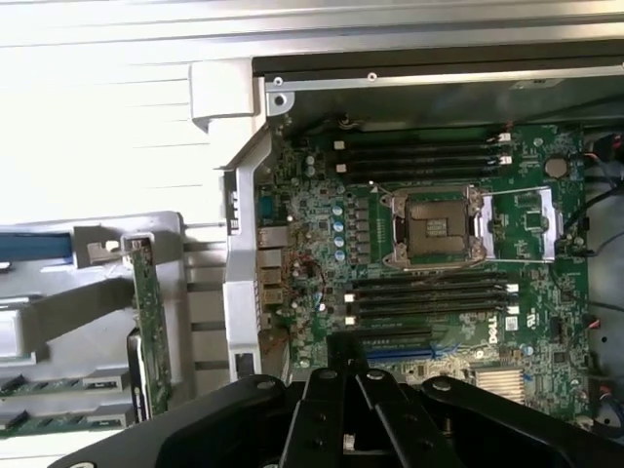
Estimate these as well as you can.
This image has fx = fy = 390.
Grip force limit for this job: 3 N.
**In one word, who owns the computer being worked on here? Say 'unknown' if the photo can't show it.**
Unknown

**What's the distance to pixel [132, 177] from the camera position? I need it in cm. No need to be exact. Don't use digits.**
Thirty-seven centimetres

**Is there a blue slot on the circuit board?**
Yes, there is a blue slot on the board near the gripper.

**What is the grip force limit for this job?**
The grip force limit is 3 N.

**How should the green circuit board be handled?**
Hold it by its edges and avoid touching the exposed contacts or pressing on its components.

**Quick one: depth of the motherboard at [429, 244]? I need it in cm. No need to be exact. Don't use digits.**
Thirty-six centimetres

